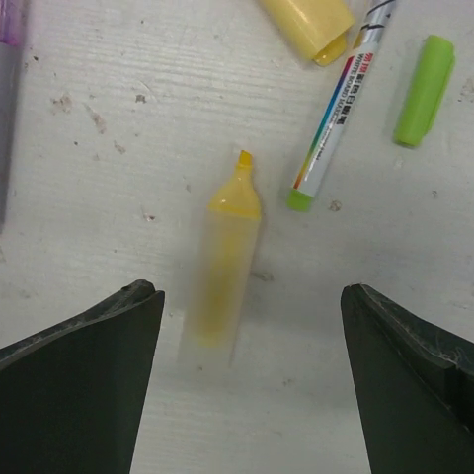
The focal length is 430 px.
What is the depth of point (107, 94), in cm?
17.8
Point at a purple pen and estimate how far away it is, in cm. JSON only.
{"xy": [1, 46], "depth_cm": 16.5}
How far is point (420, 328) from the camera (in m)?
0.099
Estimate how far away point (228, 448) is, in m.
0.215
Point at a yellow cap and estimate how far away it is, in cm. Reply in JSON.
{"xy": [312, 22], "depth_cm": 15.7}
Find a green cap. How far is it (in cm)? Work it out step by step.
Pixel: (434, 68)
Edges: (408, 145), (444, 39)
Size in pixels = √((444 - 408)² + (145 - 39)²) = 112 px
Physical size ≈ 4.3 cm
Distance = focal length × physical size / size in pixels = 430 × 4.3 / 112 = 16.5 cm
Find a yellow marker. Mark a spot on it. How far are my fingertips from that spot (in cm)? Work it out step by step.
Where the fingertips would meet: pixel (249, 289), depth ≈ 14.9 cm
Yellow marker: pixel (234, 209), depth ≈ 17.7 cm
Ahead = object depth - fingertip depth = 17.7 - 14.9 = 2.8 cm
Right of the fingertips ≈ -0.7 cm
Down from the fingertips ≈ -2.9 cm
Straight-line distance = √(ahead² + right² + down²) = √(2.8² + (-0.7)² + (-2.9)²) = 4.1 cm
